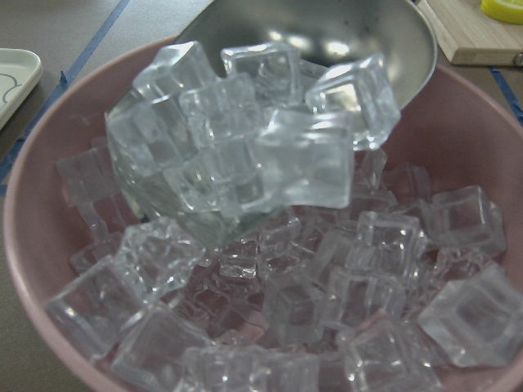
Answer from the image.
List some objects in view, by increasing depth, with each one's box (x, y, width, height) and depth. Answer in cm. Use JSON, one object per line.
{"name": "clear plastic ice cube", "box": [253, 109, 101, 102], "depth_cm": 9.5}
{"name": "clear plastic ice cube", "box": [305, 53, 95, 97], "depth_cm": 11.4}
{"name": "clear plastic ice cube", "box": [132, 41, 85, 59], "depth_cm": 11.7}
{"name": "pink bowl", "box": [4, 40, 519, 352], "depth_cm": 19.1}
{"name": "white tray", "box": [0, 48, 42, 81], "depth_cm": 33.7}
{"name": "wooden cutting board", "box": [418, 0, 105, 65], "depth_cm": 37.9}

